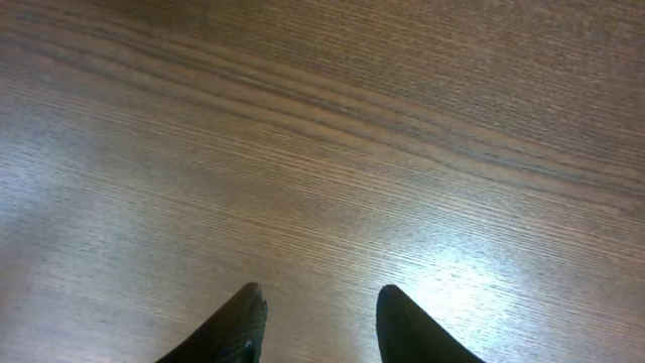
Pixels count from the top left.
Input: How far does the spot at (378, 276) sit from the spot at (106, 15)?
A: 37.7 centimetres
B: 24.0 centimetres
Output: B
Input: What depth would a depth sensor at the camera report for the spot at (515, 325)?
A: 11.5 centimetres
B: 2.8 centimetres
C: 5.7 centimetres
D: 23.4 centimetres
Output: D
Input: From the spot at (101, 165), how far is the spot at (324, 115)?
A: 9.2 centimetres
B: 15.7 centimetres
Output: B
